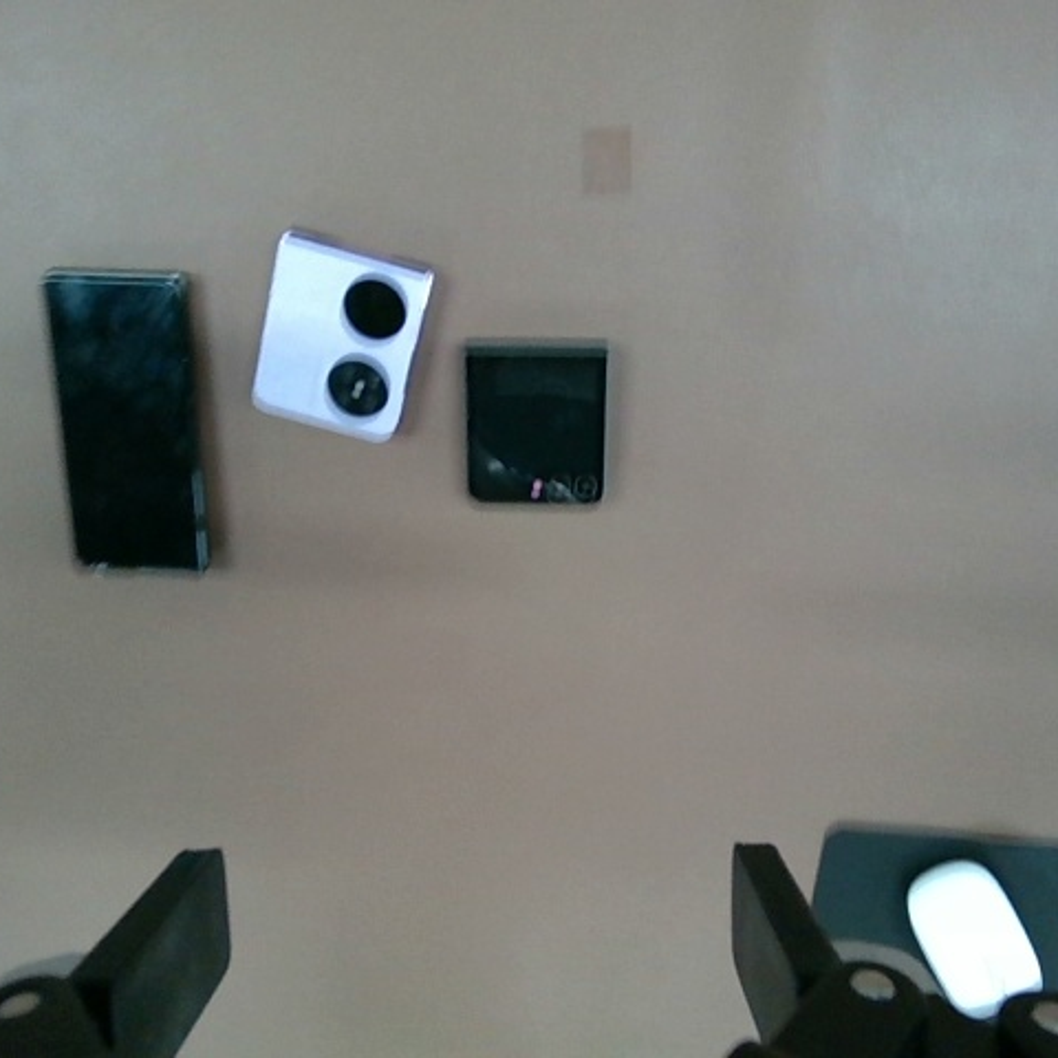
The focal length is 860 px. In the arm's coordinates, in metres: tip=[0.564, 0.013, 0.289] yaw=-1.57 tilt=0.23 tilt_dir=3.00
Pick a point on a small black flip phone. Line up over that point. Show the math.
Small black flip phone: pixel (536, 422)
Where the gripper would land: (536, 479)
Gap right in the image ≈ 0.001 m
Gap up in the image ≈ 0.031 m
Image right, in the arm's axes = (cos(yaw), sin(yaw)) = (cos(-1.57), sin(-1.57)) = (0.001, -1.000)
Image up, in the arm's axes = (-sin(yaw), cos(yaw)) = (1.000, 0.001)
Move = gap right × image right + gap up × image up = 0.001 × (0.001, -1.000) + 0.031 × (1.000, 0.001) = (0.031, -0.001) m
Target = tip + move = (0.564, 0.013) + (0.031, -0.001) = (0.595, 0.012) m
Length of the move = √(0.031² + (-0.001)²) = 0.031 m
Lined up before moving (within 0.02 m)? 0.031 ≥ 0.02, so no
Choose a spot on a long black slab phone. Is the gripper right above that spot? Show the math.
Long black slab phone: pixel (131, 417)
Where the gripper would land: (536, 479)
Gap right in the image ≈ -0.209 m
Gap up in the image ≈ 0.037 m
Image right, in the arm's axes = (cos(yaw), sin(yaw)) = (cos(-1.57), sin(-1.57)) = (0.001, -1.000)
Image up, in the arm's axes = (-sin(yaw), cos(yaw)) = (1.000, 0.001)
Move = gap right × image right + gap up × image up = -0.209 × (0.001, -1.000) + 0.037 × (1.000, 0.001) = (0.037, 0.209) m
Target = tip + move = (0.564, 0.013) + (0.037, 0.209) = (0.601, 0.222) m
Length of the move = √(0.037² + 0.209²) = 0.212 m
Lined up (within 0.02 m)? 0.212 ≥ 0.02, so no
